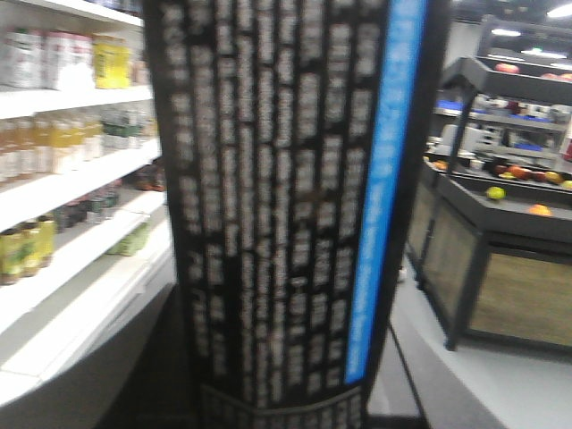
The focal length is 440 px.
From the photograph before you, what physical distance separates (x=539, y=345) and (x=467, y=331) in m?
0.343

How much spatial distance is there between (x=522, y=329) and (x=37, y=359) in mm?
2033

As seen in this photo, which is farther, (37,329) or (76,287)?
(76,287)

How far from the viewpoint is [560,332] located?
2.068 m

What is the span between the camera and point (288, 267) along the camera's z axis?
0.066 meters

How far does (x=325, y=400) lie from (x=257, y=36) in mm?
57

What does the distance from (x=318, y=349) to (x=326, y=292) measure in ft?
0.033

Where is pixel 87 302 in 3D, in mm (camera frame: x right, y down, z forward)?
(-749, 419, 1788)

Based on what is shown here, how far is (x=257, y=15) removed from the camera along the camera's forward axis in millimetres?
54

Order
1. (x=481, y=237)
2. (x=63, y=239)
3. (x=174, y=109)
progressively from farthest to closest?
(x=481, y=237) > (x=63, y=239) > (x=174, y=109)

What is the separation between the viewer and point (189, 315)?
0.070 m

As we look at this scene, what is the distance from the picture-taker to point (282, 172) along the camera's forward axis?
6.2 centimetres

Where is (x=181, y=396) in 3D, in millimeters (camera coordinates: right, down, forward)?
(-16, 34, 76)

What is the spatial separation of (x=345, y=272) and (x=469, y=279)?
7.176ft

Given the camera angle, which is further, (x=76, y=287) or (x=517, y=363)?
(x=517, y=363)

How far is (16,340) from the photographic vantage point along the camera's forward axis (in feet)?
4.950

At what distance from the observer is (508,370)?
6.614ft

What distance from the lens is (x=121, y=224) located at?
6.497ft

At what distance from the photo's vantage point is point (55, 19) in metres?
1.714

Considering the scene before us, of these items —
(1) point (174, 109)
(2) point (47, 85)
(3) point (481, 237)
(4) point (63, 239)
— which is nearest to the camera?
(1) point (174, 109)

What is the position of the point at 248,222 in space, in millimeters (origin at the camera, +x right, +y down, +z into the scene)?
(-4, 3, 64)

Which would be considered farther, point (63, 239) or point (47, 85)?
point (63, 239)

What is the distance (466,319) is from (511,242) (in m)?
0.423
